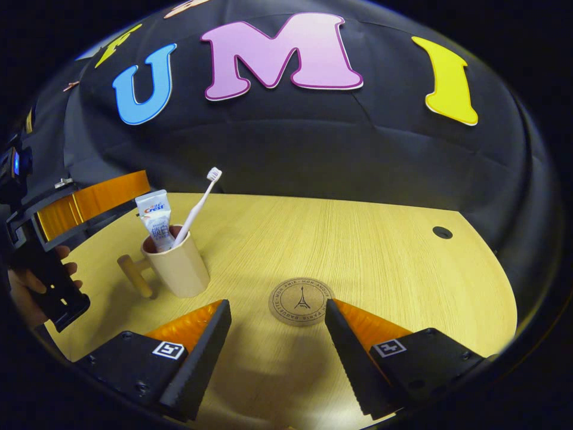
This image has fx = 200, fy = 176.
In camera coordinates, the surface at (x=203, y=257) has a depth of 33.2 centimetres.
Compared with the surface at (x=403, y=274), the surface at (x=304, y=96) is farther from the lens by 8.6 centimetres.
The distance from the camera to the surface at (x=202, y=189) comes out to 61.0 centimetres.
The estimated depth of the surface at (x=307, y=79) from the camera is 31.1 centimetres.
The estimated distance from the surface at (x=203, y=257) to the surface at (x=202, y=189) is 36.3 centimetres.
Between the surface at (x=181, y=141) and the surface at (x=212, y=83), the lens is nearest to the surface at (x=212, y=83).
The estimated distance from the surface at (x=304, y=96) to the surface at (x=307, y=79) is 4.9 centimetres.
